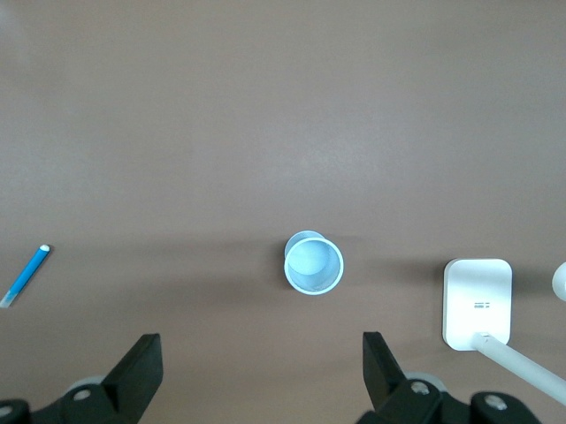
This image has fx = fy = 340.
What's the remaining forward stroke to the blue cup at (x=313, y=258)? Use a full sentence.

The remaining forward travel before the fingers are even with the blue cup at (x=313, y=258) is 0.429 meters.

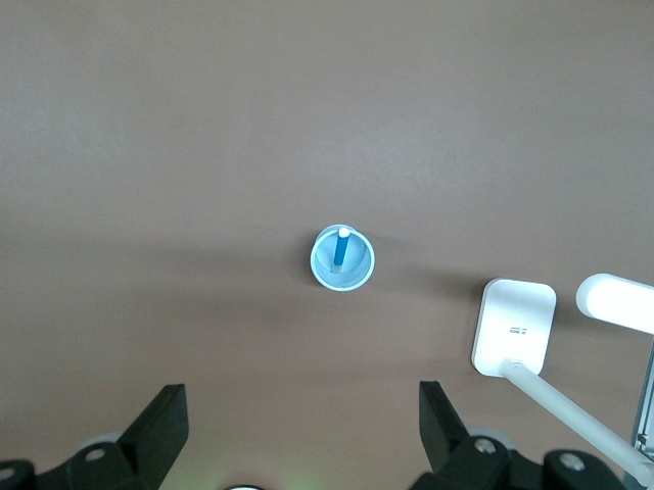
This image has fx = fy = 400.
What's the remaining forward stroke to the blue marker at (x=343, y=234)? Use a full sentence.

The remaining forward travel before the fingers are even with the blue marker at (x=343, y=234) is 0.396 meters.

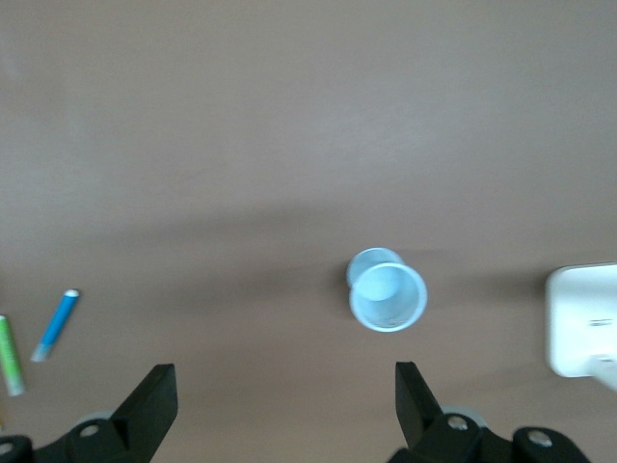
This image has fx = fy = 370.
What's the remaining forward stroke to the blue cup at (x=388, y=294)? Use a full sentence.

The remaining forward travel before the fingers are even with the blue cup at (x=388, y=294) is 0.371 meters.

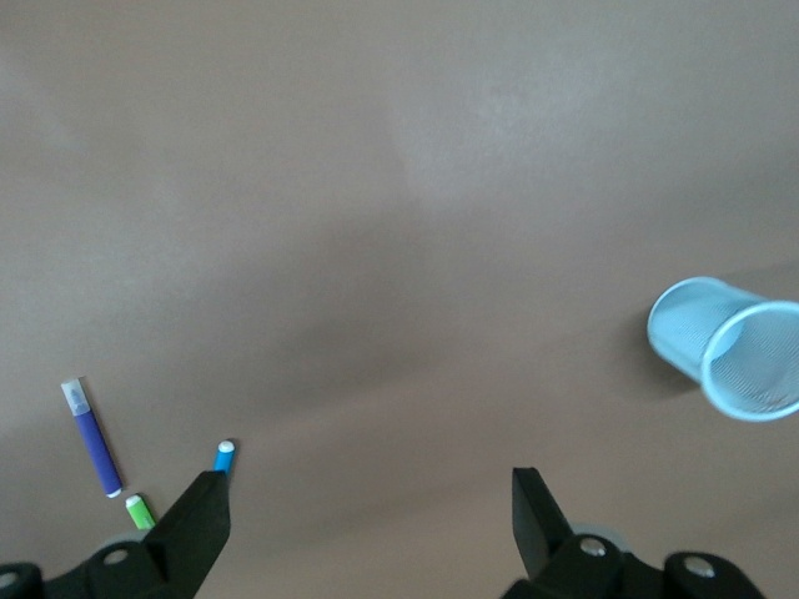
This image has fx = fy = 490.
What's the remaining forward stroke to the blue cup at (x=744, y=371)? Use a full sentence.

The remaining forward travel before the fingers are even with the blue cup at (x=744, y=371) is 0.228 meters.

